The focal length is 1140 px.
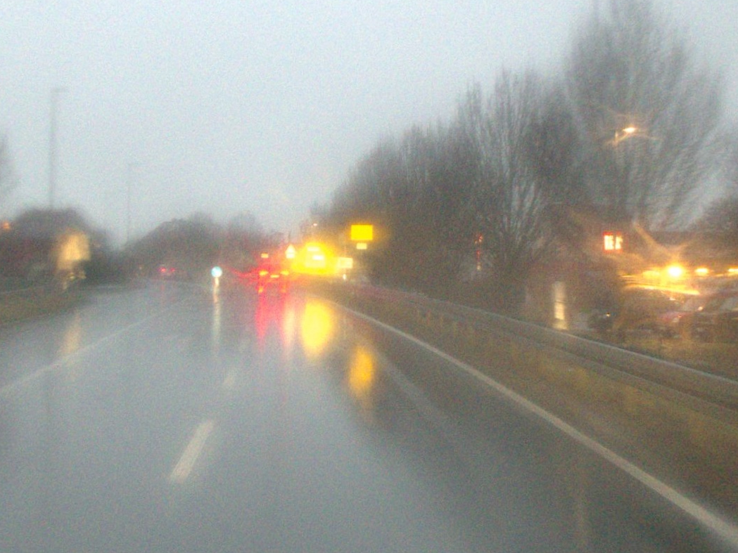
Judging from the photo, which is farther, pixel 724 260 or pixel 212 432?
pixel 724 260

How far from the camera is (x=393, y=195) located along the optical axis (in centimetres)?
4838

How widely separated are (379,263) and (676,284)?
26.3 metres

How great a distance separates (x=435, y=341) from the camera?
21.2 metres

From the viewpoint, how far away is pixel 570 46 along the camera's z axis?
23.0 m

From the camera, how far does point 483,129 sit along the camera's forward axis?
32850 millimetres

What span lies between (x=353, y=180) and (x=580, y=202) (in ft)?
86.9

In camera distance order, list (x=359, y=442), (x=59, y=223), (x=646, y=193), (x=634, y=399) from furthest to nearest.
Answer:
(x=59, y=223) > (x=359, y=442) > (x=646, y=193) > (x=634, y=399)

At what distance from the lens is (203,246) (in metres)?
68.9

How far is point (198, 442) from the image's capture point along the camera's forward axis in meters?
9.77

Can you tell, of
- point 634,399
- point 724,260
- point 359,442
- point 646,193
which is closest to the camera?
point 634,399

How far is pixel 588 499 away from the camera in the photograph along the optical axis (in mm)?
13510

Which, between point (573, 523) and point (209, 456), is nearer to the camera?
point (209, 456)

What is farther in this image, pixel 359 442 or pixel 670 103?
pixel 359 442

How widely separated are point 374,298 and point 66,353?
29023 mm

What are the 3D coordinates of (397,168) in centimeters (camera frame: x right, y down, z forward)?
(112, -399, 4428)

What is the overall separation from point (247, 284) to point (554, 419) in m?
58.6

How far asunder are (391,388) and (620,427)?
37.8 m

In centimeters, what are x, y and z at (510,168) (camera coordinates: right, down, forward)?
(400, -292, 3245)

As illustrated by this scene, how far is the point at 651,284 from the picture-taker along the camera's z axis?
22.9 m

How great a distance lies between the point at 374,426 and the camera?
48397mm

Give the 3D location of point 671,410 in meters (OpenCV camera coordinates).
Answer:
(3.05, 1.28, 11.68)

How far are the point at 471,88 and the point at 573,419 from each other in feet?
77.0
